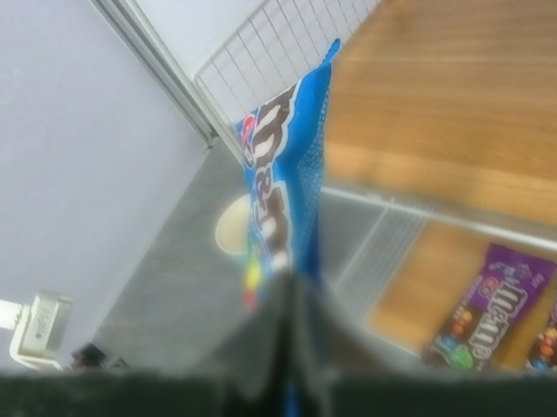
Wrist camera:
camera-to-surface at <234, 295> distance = 23.3 inches.
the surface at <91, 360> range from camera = 14.8 inches.
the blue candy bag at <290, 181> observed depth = 5.9 inches.
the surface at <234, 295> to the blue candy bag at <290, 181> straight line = 18.2 inches.
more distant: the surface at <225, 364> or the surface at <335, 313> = The surface at <335, 313>.
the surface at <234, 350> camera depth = 3.4 inches.
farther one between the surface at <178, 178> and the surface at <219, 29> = The surface at <178, 178>.
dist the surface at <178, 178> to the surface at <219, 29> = 11.4 inches.
